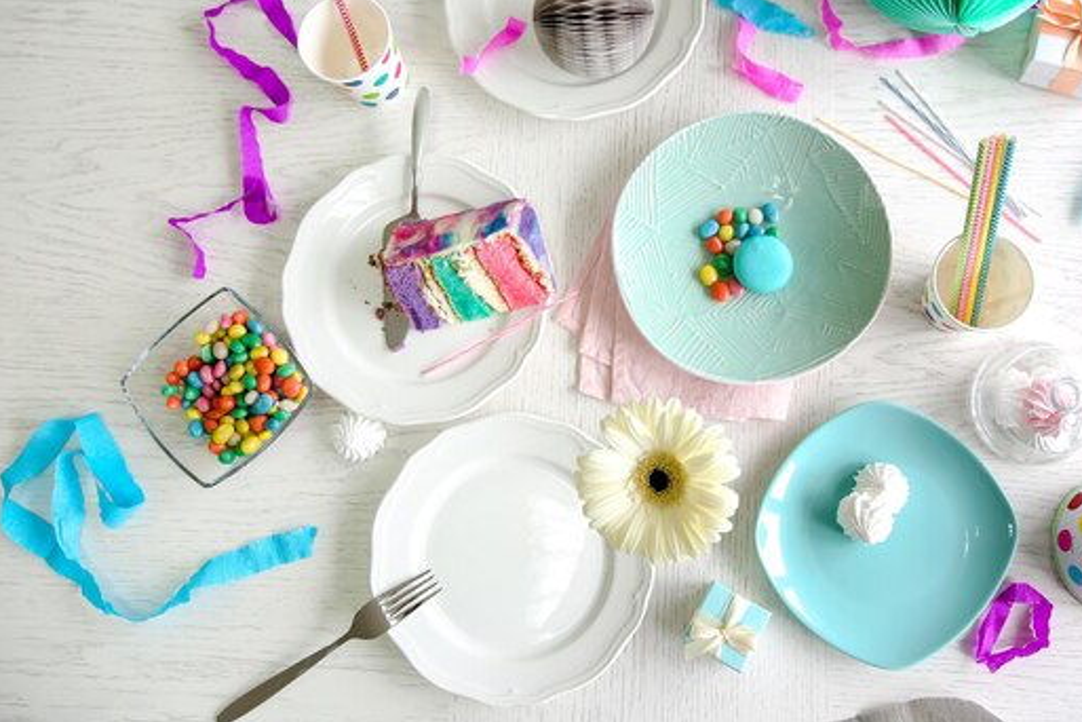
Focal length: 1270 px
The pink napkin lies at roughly 94.3 centimeters from the camera.
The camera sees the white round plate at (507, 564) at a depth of 92.4 centimeters.
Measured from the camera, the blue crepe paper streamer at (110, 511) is 94.2 centimeters away.
